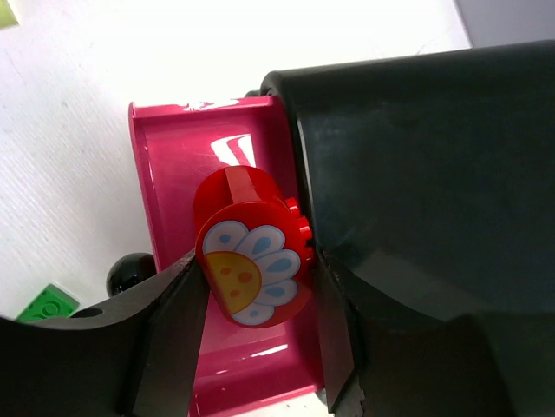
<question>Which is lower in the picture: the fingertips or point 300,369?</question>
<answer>point 300,369</answer>
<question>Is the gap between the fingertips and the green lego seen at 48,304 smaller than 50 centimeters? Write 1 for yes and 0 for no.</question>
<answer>1</answer>
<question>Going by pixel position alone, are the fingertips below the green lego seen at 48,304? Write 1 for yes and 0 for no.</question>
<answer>0</answer>
